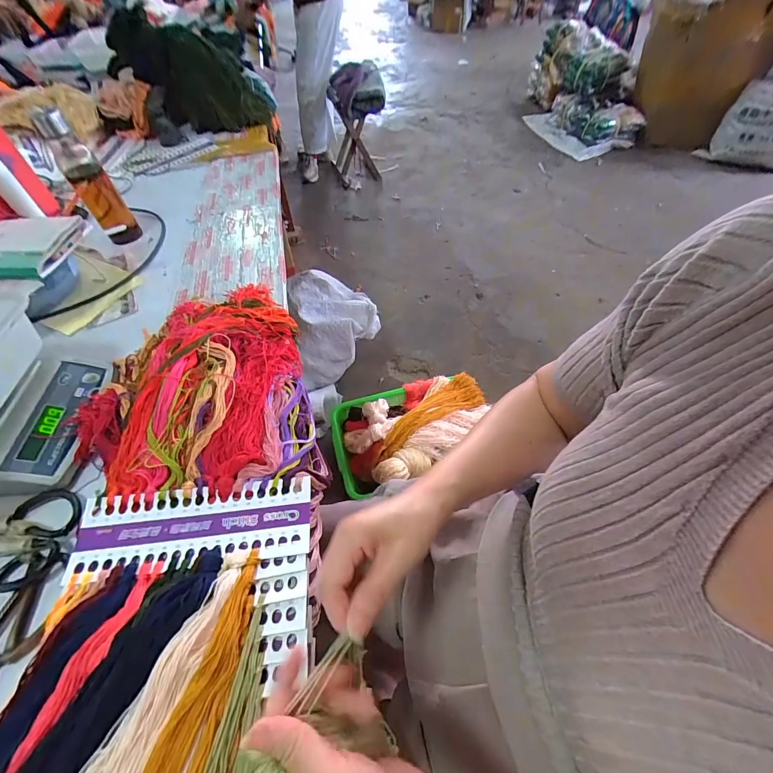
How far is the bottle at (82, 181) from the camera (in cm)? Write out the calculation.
Opposite edges: (41, 108), (131, 243)
True size ≈ 30.9 cm
Size in the image = √((131 − 41)² + (243 − 108)²) = 162 px
Focal length ≈ 370 px
Distance = focal length × true size / size in the image = 370 × 30.9 / 162 = 70.6 cm
